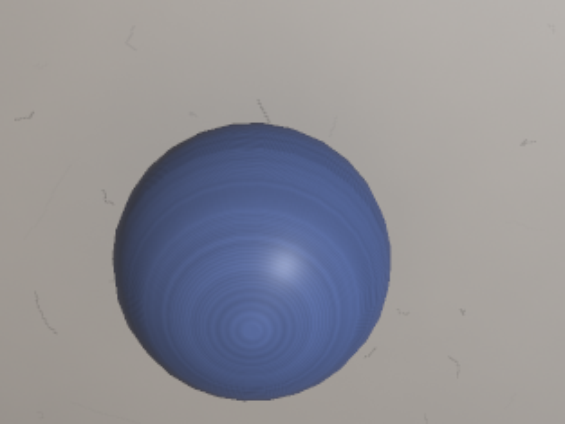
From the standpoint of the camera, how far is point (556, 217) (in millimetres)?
215

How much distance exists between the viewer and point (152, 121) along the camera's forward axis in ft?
0.658

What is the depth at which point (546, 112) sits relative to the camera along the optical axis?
203 millimetres

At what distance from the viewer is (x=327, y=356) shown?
15.9 centimetres

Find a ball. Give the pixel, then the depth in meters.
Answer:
(251,262), 0.146 meters

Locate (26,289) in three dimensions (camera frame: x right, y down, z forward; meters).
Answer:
(-0.077, 0.023, 0.218)

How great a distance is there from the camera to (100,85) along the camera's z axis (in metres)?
0.196

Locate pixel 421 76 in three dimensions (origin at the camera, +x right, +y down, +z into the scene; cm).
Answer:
(3.7, -3.6, 19.8)

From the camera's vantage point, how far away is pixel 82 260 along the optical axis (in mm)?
215

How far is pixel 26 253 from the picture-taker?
0.213m

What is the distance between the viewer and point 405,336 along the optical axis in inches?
8.96
